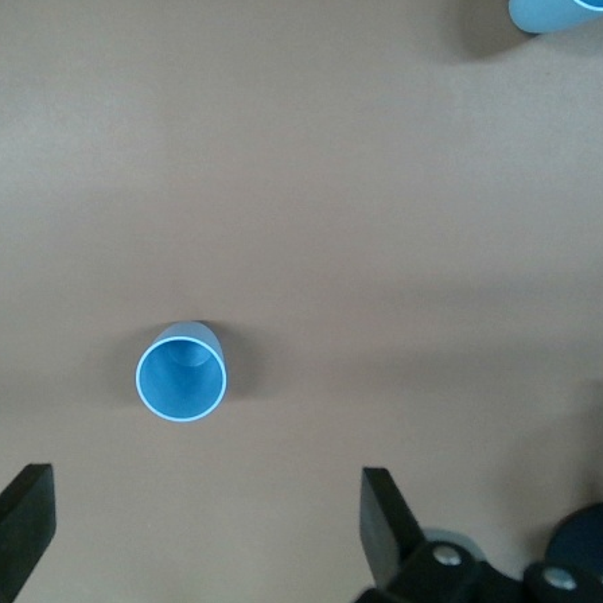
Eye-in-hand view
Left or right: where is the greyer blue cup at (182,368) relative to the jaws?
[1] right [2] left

[2] left

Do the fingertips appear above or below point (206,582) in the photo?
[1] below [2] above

[2] above

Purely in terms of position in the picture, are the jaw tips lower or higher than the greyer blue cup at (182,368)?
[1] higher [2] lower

[2] lower

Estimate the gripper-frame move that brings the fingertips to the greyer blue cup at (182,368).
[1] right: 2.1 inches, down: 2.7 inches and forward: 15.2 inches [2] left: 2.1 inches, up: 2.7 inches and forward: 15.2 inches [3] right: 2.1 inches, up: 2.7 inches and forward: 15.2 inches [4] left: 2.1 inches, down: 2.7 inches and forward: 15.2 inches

[4] left: 2.1 inches, down: 2.7 inches and forward: 15.2 inches

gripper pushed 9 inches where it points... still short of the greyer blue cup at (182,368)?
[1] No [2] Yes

[2] Yes

